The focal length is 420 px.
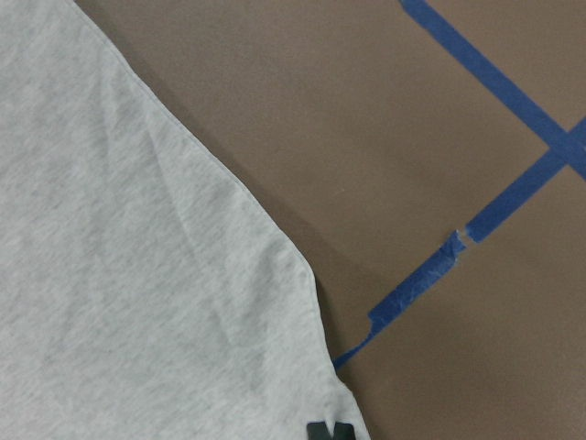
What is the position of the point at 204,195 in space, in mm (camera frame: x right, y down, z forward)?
(-45, -12, 214)

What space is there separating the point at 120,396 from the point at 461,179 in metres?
0.197

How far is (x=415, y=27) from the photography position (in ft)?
0.681

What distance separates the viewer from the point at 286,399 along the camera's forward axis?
195 millimetres

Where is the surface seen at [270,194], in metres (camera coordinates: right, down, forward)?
(-0.012, -0.012, 0.211)

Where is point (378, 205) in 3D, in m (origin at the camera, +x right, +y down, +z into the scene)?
(0.040, -0.006, 0.203)

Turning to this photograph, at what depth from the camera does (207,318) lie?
8.22 inches

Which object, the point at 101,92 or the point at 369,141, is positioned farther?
the point at 101,92

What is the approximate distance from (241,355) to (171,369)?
0.036 meters

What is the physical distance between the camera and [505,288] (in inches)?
7.50

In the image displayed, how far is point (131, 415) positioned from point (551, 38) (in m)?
0.272

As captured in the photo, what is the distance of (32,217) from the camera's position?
22.9 cm

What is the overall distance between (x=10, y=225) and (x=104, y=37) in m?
0.115

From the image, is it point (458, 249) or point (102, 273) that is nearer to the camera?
point (458, 249)

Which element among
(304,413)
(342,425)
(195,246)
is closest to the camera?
(342,425)

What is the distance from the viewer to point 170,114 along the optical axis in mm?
221

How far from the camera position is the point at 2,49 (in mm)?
242

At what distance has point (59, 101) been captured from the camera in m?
0.233

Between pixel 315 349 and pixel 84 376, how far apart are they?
121 mm

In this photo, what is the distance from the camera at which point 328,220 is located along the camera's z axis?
0.675 feet

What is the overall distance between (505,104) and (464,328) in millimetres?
106

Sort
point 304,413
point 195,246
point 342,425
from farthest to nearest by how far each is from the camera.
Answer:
1. point 195,246
2. point 304,413
3. point 342,425
